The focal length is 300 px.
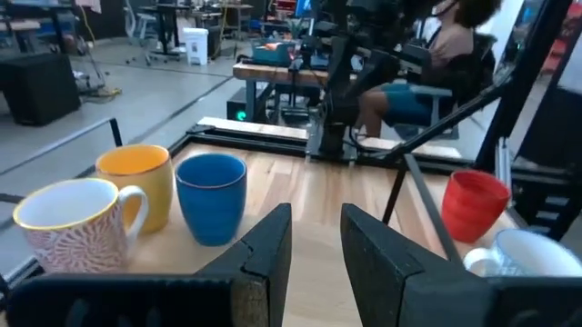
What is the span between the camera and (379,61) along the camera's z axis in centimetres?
39.8

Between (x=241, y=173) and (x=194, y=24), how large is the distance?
5669 mm

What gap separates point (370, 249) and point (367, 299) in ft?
0.051

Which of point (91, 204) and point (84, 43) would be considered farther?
point (84, 43)

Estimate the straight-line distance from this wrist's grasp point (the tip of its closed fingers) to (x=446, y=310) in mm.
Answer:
64

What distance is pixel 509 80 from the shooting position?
0.598 metres

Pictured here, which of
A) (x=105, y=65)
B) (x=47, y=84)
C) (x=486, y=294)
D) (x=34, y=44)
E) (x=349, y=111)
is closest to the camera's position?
(x=486, y=294)

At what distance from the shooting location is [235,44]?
5258mm

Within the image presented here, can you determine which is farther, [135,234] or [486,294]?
[135,234]

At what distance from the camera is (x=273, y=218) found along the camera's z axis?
3.55 inches

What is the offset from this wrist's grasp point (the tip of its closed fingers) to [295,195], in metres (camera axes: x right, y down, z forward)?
(-0.006, 0.041, 0.490)

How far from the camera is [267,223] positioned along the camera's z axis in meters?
0.086

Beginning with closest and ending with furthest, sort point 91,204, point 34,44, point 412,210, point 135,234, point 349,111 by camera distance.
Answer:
point 91,204 < point 135,234 < point 412,210 < point 349,111 < point 34,44

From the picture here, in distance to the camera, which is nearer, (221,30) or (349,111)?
(349,111)

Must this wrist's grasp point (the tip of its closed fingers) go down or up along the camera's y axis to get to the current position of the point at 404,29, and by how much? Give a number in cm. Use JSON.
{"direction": "up", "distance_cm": 21.1}

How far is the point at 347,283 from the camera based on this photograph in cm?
36.2

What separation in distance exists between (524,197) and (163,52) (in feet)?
18.612

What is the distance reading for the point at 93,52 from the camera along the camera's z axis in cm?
503.8

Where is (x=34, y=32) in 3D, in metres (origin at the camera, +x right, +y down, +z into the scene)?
(-2.868, -1.483, 3.231)

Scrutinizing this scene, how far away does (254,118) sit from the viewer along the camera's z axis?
6.576ft

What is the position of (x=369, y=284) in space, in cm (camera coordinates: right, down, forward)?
(2.0, 3.2, 7.8)

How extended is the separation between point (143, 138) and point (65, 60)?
1.279 m

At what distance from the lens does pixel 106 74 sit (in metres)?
4.346

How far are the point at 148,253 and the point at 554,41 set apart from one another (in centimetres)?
78.3

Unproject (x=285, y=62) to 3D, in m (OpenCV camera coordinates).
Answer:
(-0.043, -0.624, 1.767)

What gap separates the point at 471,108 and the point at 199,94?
144.28 inches

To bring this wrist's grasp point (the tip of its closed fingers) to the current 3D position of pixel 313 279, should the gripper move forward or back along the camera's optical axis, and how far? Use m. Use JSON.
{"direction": "forward", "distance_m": 0.254}
